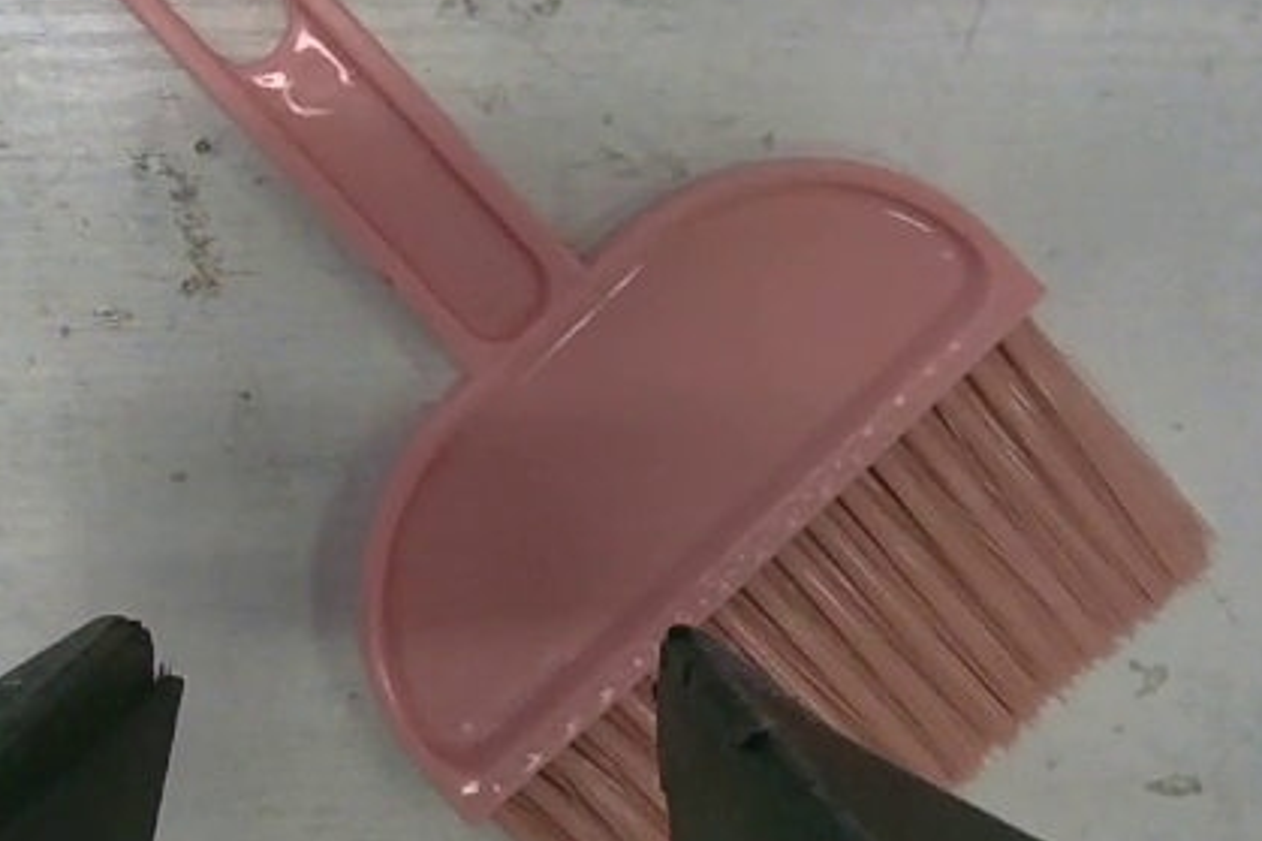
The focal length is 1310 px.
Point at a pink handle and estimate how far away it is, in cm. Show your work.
Location: (326, 103)
Edges: (268, 154), (380, 49)
Span in the image = sqrt((380 - 268)^2 + (154 - 49)^2) = 154 px
Real span: about 2.1 cm
Distance = focal length * real span / span in the image = 1310 * 2.1 / 154 = 17.9 cm
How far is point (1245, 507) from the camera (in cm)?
22.3
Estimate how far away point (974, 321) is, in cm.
20.0
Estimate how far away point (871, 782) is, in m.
0.10
